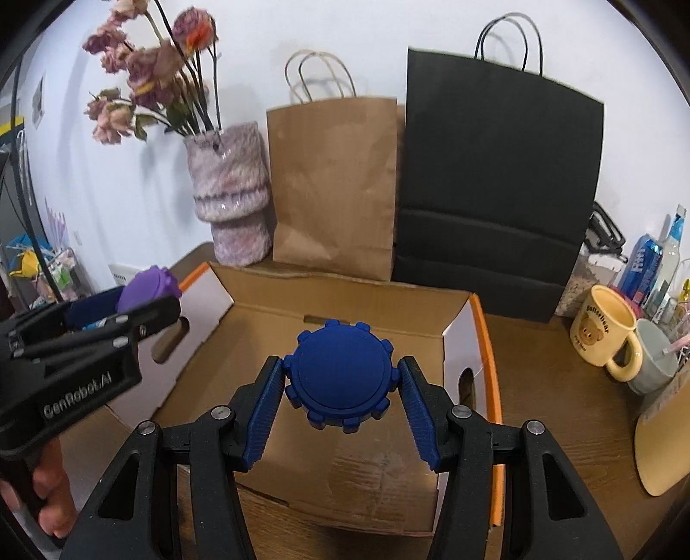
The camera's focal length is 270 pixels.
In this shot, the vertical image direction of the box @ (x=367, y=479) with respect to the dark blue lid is down.
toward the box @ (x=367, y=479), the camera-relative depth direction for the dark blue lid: farther
